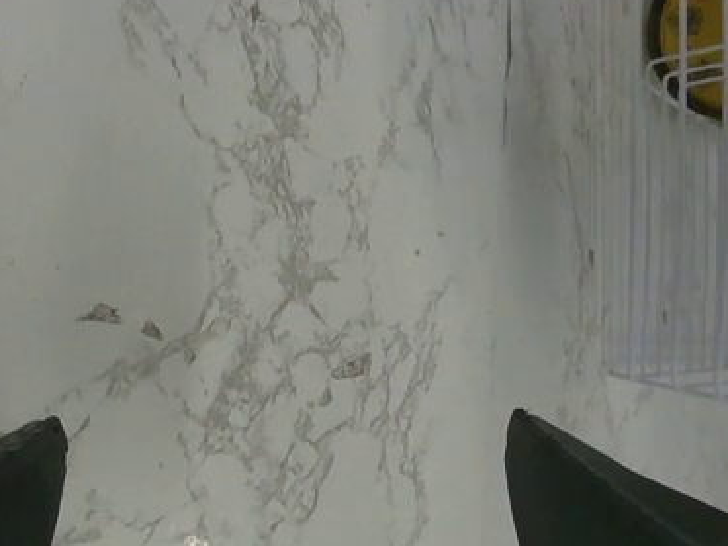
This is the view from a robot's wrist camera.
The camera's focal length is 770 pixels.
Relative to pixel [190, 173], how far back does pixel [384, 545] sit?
Around 70 millimeters.

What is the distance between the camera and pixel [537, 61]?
Around 477 millimeters.

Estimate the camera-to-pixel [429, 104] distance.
Around 395 millimeters.

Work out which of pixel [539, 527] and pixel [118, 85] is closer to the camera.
Pixel [539, 527].

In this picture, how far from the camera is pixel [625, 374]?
Around 550 millimeters.

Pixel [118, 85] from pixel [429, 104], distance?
Around 178 millimeters.

